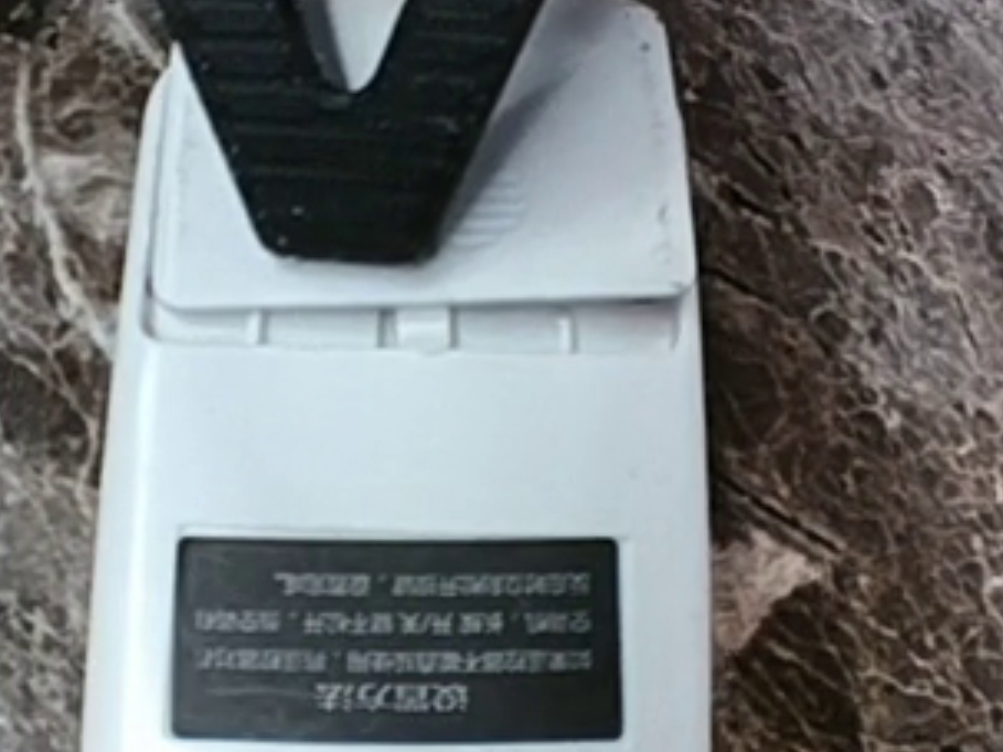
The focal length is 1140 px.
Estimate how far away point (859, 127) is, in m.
0.141
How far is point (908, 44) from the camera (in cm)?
14.8
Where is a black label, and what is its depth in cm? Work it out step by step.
Position in the image: (316, 641)
Opposite edges: (177, 642), (620, 642)
Size in the image = 620 - 177 = 443 px
True size ≈ 3.7 cm
Depth = focal length · true size / size in the image = 1140 · 3.7 / 443 = 9.5 cm
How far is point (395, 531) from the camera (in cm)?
9.3
